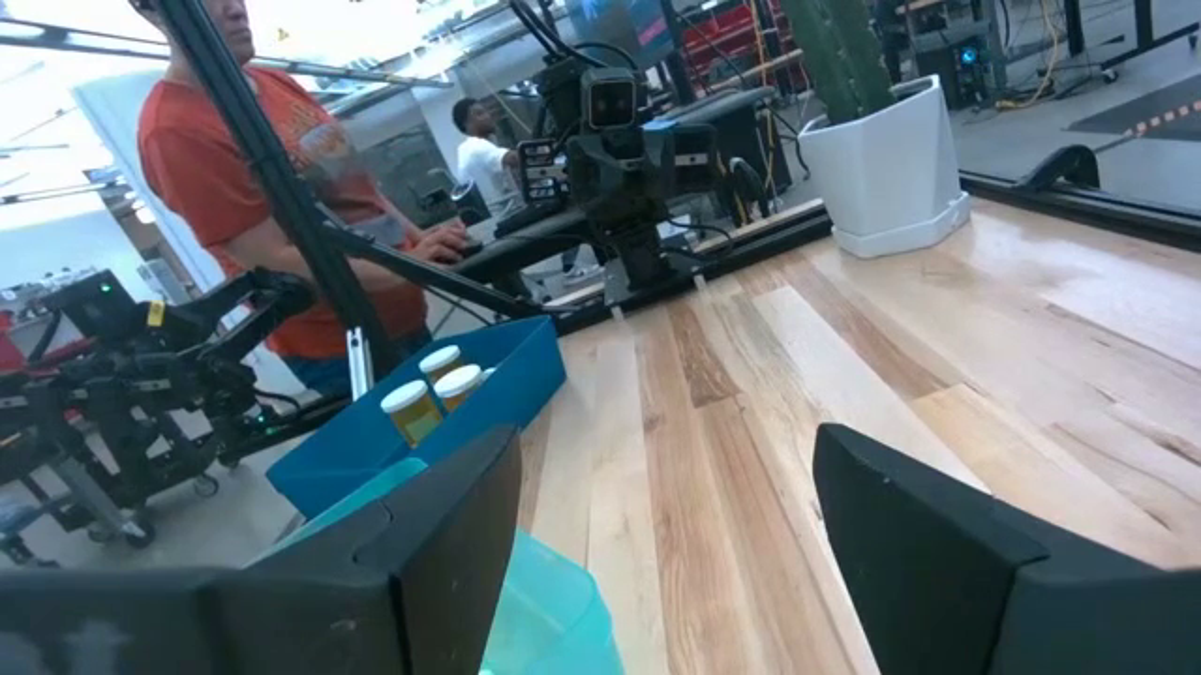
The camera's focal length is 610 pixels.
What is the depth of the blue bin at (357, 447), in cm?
56.4
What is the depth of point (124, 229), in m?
3.743
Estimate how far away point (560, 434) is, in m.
0.546
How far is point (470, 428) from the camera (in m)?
0.515
